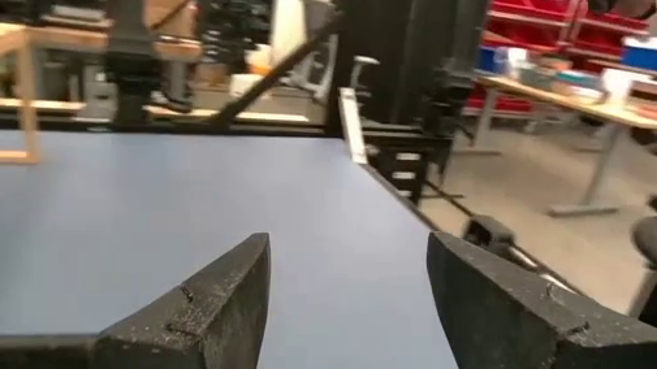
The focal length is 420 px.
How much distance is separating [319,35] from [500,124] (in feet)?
17.283

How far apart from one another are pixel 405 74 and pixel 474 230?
3233 mm

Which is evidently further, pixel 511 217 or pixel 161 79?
pixel 511 217

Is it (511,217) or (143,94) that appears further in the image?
(511,217)

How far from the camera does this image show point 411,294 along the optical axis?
1.373 ft

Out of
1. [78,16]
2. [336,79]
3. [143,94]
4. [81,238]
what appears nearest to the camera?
[81,238]

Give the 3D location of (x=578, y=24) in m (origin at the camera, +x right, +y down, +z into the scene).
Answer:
(2.985, -1.925, 5.104)

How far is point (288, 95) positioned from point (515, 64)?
2.012 m

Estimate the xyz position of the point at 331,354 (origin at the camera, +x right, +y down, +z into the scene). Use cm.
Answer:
(0.2, 13.1, 32.7)

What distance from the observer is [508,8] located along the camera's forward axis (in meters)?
4.870

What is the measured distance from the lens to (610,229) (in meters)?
3.178

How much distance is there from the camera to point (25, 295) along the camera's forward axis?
0.319 meters

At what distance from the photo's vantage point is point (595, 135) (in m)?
5.649

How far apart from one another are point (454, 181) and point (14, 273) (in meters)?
3.462

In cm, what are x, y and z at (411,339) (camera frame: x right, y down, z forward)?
(6.9, 13.1, 35.8)

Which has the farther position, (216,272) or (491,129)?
(491,129)

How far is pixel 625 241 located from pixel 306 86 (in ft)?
8.538

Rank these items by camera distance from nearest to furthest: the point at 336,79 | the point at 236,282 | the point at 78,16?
the point at 236,282
the point at 336,79
the point at 78,16

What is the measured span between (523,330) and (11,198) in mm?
528

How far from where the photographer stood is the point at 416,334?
36.6 centimetres

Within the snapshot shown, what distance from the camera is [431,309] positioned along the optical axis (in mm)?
400

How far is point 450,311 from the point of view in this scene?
0.093 m

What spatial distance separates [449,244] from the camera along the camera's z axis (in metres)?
0.097
